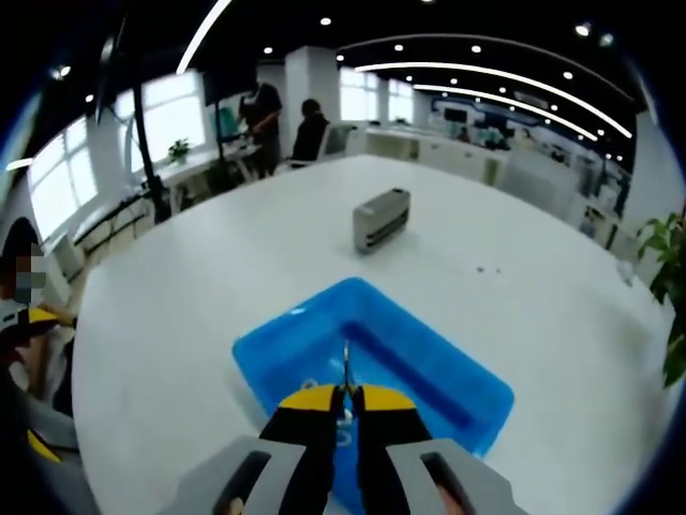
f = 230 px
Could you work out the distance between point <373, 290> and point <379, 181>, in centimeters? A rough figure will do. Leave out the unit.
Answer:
50
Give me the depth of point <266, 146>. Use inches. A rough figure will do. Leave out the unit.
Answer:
75
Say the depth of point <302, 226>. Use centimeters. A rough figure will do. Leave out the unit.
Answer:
39
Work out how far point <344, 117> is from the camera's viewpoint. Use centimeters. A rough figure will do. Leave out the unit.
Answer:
407
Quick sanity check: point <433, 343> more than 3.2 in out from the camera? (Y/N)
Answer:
Y
